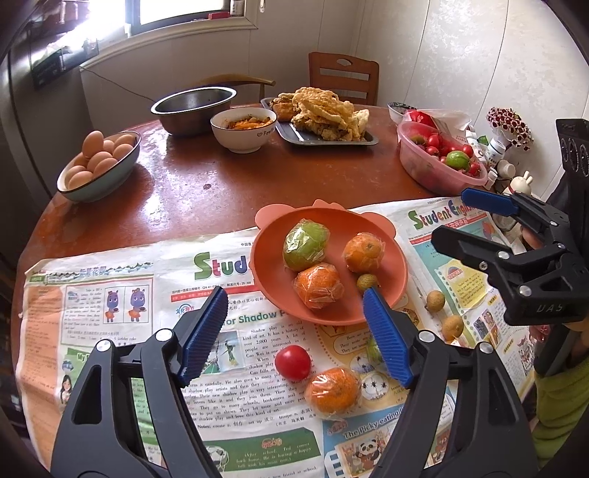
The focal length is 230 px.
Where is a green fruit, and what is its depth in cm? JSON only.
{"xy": [305, 244], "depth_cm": 20.3}
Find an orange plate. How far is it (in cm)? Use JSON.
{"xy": [390, 290], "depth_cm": 20.8}
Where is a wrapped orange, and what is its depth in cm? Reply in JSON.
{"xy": [333, 391], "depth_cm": 13.1}
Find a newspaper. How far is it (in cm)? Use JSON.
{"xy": [110, 294], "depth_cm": 18.0}
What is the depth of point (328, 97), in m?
0.39
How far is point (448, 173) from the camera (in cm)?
28.8
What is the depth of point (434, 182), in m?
0.33
